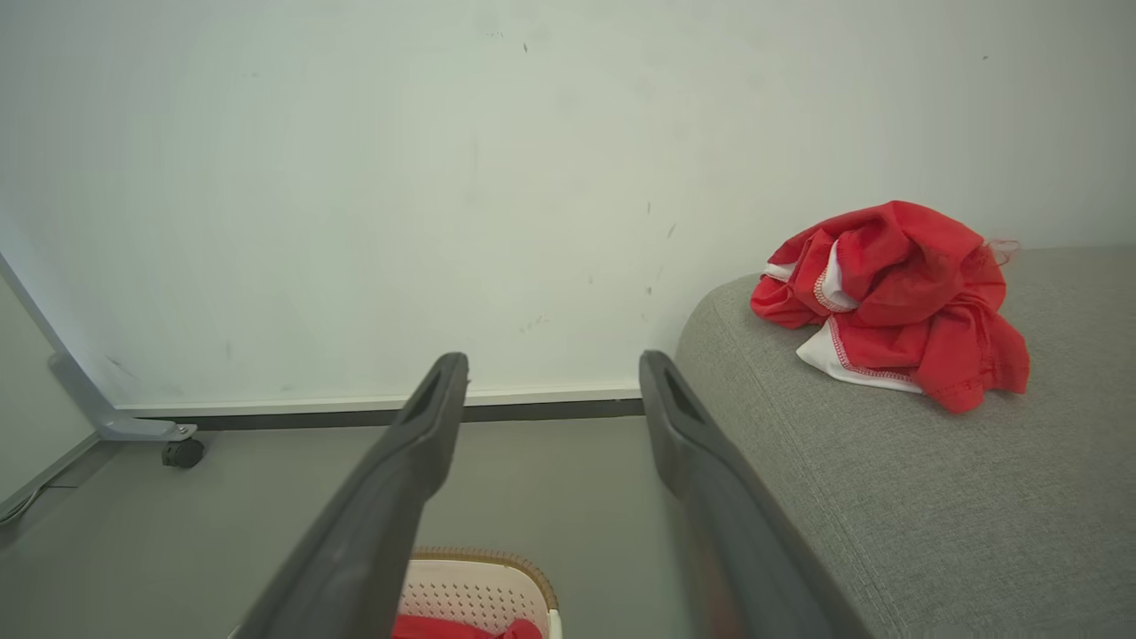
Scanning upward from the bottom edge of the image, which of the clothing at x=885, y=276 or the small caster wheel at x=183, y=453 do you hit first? The small caster wheel.
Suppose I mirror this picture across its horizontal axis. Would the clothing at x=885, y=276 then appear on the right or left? Right.
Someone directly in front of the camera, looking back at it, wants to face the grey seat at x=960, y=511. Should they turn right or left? Left.
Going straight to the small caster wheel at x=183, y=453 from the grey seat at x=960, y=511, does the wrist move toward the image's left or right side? Left.
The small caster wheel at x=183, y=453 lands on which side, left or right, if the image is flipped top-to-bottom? Left.
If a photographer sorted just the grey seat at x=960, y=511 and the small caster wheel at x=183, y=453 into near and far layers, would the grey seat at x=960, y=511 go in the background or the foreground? The foreground.
